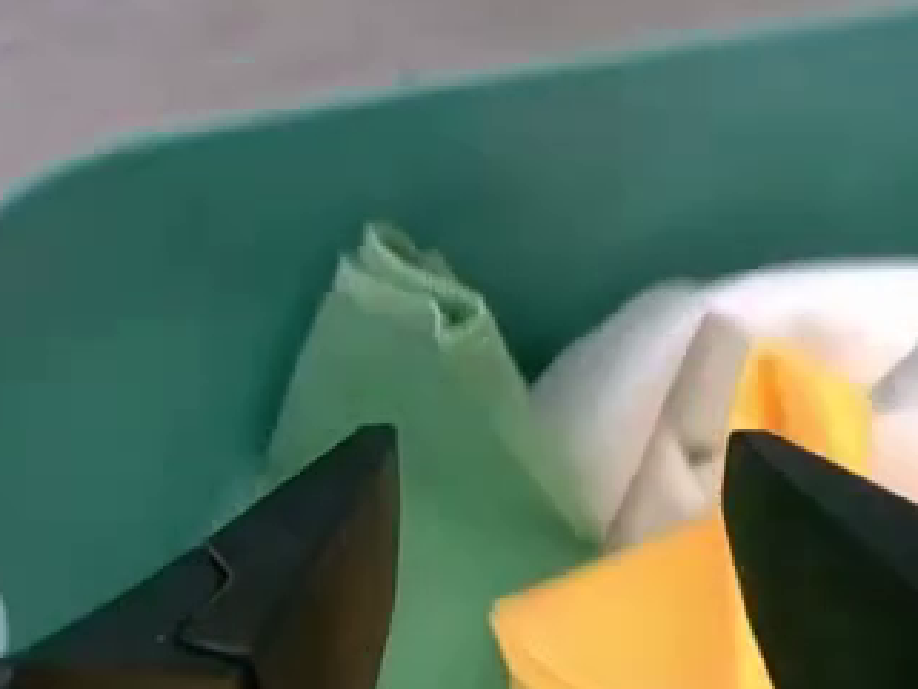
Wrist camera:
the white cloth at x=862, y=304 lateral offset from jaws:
2.4 in right
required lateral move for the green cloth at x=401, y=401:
left
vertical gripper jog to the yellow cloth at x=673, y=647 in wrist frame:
2.0 in down
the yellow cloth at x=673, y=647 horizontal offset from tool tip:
0.8 in right
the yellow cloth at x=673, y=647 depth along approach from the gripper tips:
1.2 in
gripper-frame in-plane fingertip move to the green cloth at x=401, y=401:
1.1 in left; 1.1 in down
